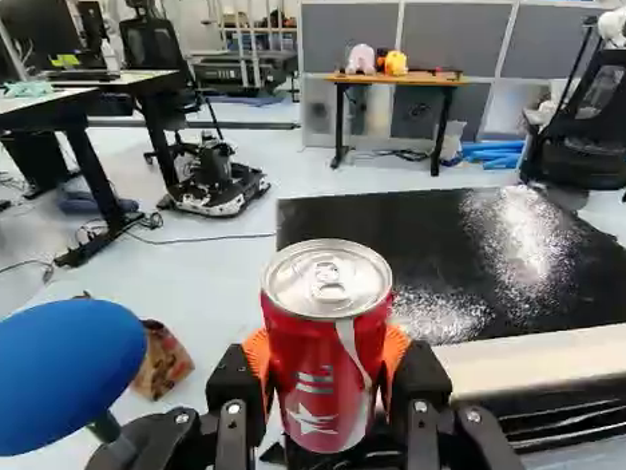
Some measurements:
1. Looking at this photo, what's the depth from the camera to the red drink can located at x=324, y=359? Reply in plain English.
Approximately 13 cm.
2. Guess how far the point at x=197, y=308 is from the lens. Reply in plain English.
Looks like 144 cm.
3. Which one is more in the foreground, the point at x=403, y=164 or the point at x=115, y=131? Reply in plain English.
I'd say the point at x=403, y=164.
